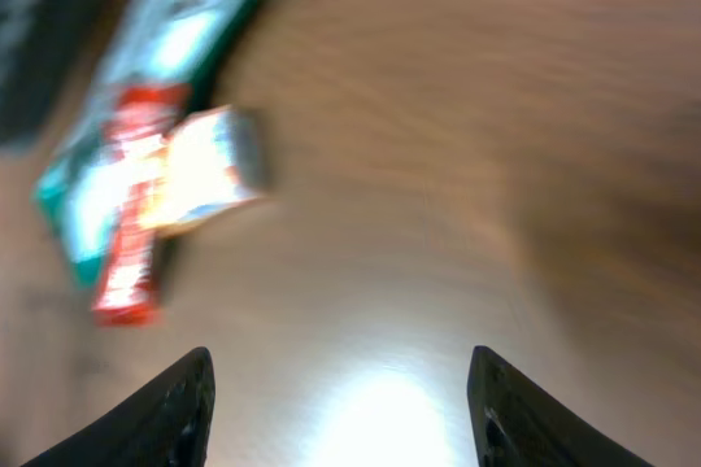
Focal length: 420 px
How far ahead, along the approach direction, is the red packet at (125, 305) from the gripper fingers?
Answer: 14 centimeters
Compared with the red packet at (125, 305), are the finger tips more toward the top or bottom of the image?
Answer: bottom
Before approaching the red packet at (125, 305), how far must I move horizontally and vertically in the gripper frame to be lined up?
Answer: left 13 centimeters and down 8 centimeters
